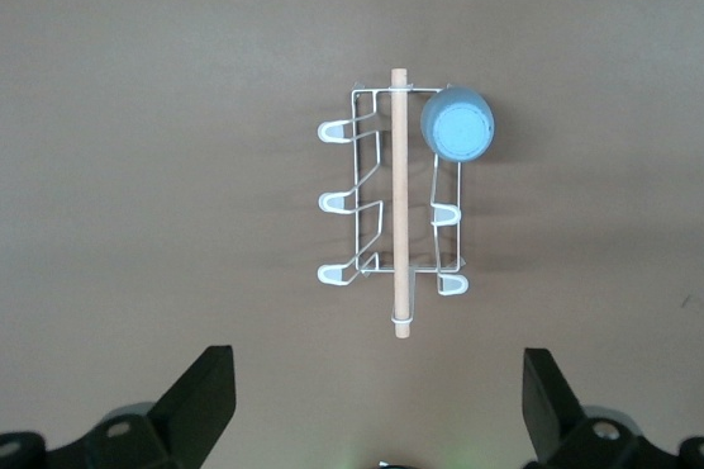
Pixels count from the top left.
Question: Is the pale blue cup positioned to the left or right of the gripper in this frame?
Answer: For alignment with the pale blue cup, the direction of travel is right.

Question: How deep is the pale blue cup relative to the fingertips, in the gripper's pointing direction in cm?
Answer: The approach depth from the fingertips to the pale blue cup is about 28.6 cm.

